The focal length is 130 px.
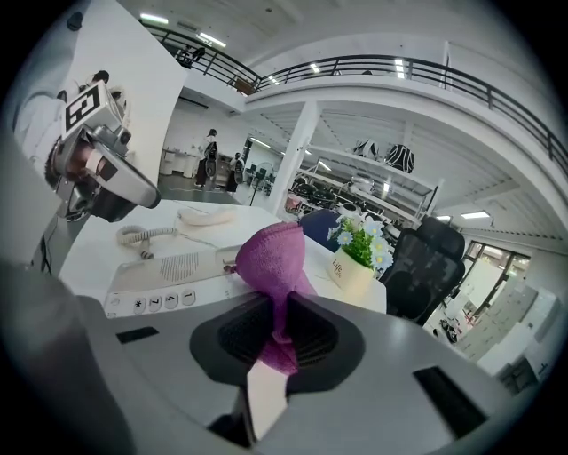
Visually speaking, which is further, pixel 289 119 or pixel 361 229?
pixel 289 119

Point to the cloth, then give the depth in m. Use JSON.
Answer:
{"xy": [271, 263], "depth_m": 0.104}

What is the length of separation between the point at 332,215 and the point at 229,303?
3.805 feet

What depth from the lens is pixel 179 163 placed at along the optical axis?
135.13 inches

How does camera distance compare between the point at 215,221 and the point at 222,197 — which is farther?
the point at 222,197

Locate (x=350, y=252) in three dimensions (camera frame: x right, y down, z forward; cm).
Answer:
(16.5, 6.8, 30.3)

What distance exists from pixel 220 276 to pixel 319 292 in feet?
0.70

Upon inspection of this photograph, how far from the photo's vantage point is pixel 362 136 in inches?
100.11

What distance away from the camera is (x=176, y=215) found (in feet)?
1.10

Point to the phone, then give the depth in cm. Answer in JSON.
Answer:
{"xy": [173, 271], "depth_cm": 13.4}

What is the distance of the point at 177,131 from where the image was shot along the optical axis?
289.0 centimetres

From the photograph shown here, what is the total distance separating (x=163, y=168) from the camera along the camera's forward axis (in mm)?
3110

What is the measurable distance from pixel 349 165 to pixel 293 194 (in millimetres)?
1096

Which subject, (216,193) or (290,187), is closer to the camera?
(290,187)

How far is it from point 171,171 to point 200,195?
1792 millimetres

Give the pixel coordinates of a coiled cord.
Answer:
(142, 235)

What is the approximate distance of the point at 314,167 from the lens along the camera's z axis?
2478 mm

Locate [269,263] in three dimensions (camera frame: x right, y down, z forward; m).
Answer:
(-0.010, 0.030, 0.104)

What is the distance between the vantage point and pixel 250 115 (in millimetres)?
3312

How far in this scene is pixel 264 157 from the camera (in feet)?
15.58
